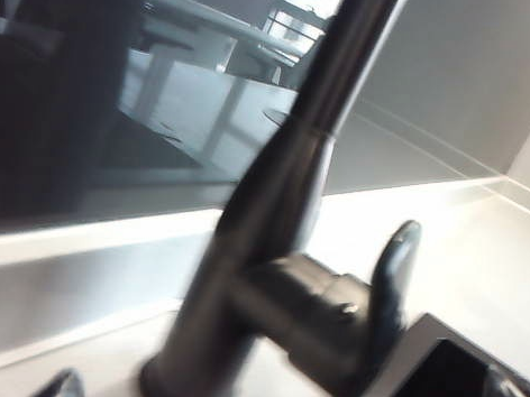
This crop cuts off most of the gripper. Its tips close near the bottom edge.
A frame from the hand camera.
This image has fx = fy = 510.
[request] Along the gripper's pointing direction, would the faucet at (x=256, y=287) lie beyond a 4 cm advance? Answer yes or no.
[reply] yes
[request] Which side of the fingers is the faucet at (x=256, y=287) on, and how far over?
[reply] left: 22 mm
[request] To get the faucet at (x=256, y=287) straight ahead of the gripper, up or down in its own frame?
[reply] down
